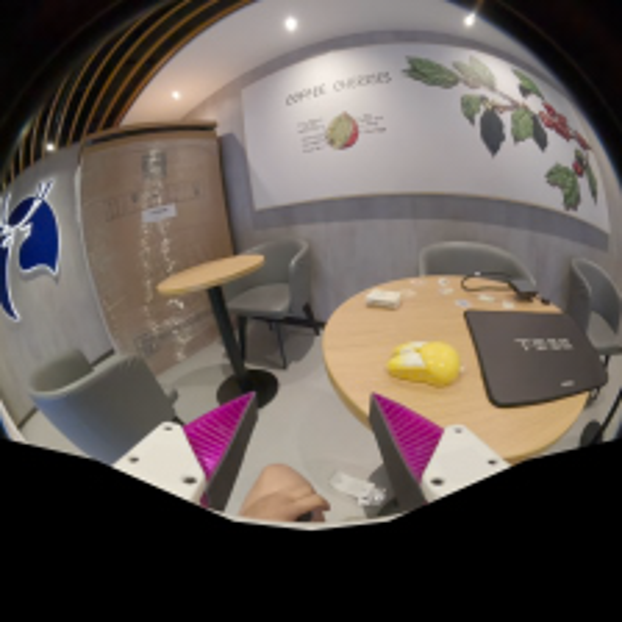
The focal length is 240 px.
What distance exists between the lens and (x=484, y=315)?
36.9cm

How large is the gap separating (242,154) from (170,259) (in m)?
1.036

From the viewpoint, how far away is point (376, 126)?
112.2 cm

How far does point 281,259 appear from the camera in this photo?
1881 millimetres

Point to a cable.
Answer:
[495, 284]

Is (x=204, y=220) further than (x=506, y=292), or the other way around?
(x=204, y=220)

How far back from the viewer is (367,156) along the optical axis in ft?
4.106

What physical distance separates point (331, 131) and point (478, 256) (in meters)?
1.175

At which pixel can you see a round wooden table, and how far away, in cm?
(376, 329), 40.1 cm

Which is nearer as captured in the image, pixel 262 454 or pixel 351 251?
pixel 262 454

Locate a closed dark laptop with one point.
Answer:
[537,351]

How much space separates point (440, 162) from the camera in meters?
1.061

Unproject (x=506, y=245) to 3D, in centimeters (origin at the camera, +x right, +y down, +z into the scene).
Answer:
(119.6, -39.4, 107.8)

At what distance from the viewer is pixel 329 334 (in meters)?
0.407

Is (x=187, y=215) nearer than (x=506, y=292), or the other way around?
(x=506, y=292)

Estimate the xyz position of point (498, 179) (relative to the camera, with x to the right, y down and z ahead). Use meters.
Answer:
(1.082, -0.758, 0.908)

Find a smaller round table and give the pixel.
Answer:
[212, 273]

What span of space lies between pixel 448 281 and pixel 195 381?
176.6 centimetres

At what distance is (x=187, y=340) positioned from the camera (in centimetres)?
186.3

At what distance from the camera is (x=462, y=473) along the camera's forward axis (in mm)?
61

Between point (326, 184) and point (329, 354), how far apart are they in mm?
1438

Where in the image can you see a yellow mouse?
(423,362)
